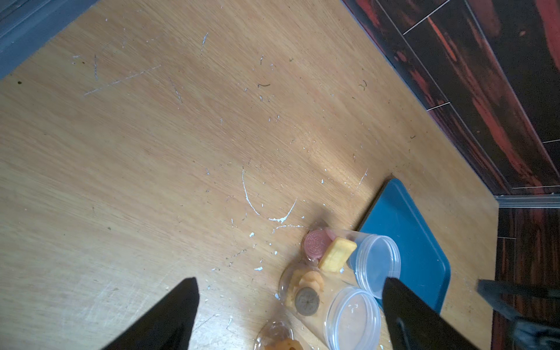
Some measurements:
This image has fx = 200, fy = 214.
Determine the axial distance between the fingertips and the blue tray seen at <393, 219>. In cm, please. about 27.8 cm
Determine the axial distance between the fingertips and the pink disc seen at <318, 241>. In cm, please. about 16.4 cm
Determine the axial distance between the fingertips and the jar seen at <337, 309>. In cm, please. about 5.9 cm
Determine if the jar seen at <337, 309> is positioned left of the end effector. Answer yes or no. no
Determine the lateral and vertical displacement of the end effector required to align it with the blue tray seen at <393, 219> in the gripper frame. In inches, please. 9.1 in to the right, then 7.1 in down
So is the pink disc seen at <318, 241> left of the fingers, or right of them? right
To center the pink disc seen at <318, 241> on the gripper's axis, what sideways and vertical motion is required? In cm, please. 4.8 cm to the right, then 12.9 cm down
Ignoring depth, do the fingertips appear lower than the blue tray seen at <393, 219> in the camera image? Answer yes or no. yes
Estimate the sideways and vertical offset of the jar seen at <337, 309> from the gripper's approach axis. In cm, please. 5.1 cm to the right, then 11.4 cm down
